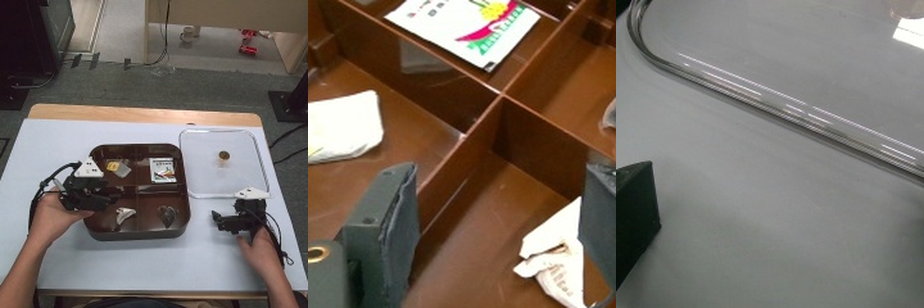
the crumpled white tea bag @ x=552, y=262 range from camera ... 15.5 centimeters.
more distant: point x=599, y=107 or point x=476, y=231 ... Point x=599, y=107.
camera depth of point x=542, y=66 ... 19.6 centimeters.
